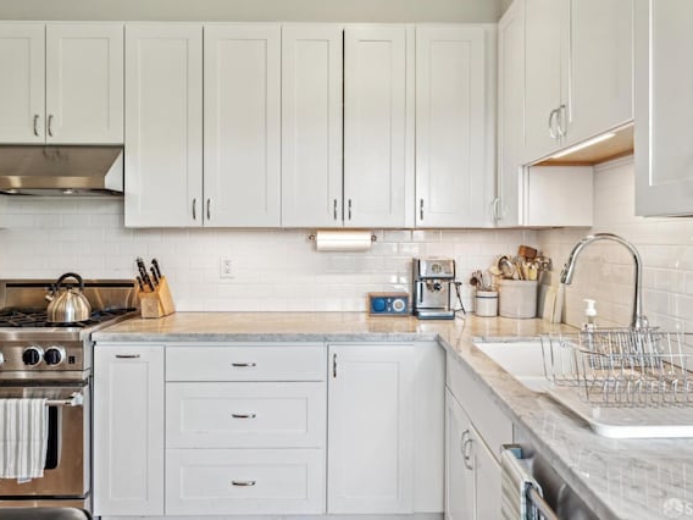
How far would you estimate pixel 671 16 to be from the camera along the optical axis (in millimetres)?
1270

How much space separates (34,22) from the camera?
2.82 m

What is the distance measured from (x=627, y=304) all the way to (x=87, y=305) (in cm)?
231

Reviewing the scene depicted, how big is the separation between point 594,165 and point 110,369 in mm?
2263

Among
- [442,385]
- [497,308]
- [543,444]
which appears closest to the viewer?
[543,444]

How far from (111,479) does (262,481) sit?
653mm

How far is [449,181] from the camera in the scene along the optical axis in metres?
2.85

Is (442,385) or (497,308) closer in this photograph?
(442,385)

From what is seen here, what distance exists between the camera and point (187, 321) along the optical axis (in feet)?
9.26

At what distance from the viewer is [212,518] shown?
2.54m

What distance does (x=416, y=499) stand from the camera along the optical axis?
8.19 feet

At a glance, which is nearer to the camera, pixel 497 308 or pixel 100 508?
pixel 100 508

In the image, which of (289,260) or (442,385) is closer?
(442,385)

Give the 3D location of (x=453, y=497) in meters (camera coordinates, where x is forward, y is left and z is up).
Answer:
(2.30, -0.43, -0.96)

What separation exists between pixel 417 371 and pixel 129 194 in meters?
1.64

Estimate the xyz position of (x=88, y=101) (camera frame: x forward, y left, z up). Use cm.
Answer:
(283, 127, 78)

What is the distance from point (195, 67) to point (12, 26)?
910mm

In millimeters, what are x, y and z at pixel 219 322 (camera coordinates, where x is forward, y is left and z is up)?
(2771, 614, -303)

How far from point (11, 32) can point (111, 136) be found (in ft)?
2.29

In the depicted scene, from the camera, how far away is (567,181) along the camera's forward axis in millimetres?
2468

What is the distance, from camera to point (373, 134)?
2.83 m

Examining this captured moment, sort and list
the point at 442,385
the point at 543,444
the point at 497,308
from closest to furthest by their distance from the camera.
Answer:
the point at 543,444, the point at 442,385, the point at 497,308

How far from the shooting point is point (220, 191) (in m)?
2.83
